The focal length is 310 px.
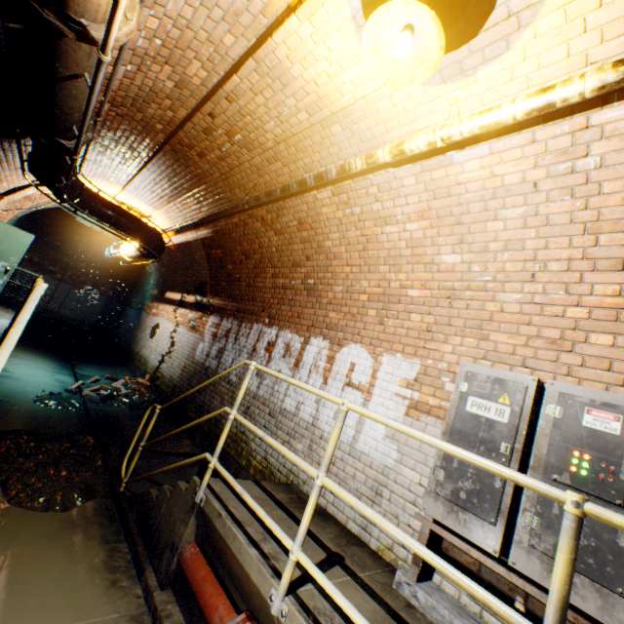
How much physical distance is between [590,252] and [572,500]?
78.5 inches

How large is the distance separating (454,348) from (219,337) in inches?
199

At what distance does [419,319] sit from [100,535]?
4110 millimetres

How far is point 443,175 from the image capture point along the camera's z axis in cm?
296

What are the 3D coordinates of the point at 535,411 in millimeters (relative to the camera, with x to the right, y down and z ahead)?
(1772, 791, 2471)

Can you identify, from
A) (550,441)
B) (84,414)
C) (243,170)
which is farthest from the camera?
(84,414)

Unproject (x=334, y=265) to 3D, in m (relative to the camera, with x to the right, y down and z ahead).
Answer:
(0.33, -0.66, 4.48)

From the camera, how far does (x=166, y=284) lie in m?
10.6

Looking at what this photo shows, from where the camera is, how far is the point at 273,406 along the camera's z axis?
15.7 feet

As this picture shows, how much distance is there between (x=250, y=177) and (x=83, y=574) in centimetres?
497

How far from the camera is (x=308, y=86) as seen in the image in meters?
2.87

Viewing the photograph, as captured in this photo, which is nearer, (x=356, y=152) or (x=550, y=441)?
(x=550, y=441)

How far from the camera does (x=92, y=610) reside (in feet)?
8.08

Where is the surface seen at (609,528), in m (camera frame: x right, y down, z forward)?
(1.77, 1.29, 1.86)

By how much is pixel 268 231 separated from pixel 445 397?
384cm

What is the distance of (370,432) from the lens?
3514 millimetres

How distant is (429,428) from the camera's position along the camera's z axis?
3086 mm

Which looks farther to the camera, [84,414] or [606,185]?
[84,414]

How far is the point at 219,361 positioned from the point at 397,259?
4347 millimetres

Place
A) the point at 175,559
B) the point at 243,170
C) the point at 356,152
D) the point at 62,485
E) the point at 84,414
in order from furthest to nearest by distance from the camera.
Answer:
the point at 84,414
the point at 243,170
the point at 62,485
the point at 356,152
the point at 175,559

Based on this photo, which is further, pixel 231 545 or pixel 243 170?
pixel 243 170

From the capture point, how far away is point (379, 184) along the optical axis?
3.47 m

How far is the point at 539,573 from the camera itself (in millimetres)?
1989
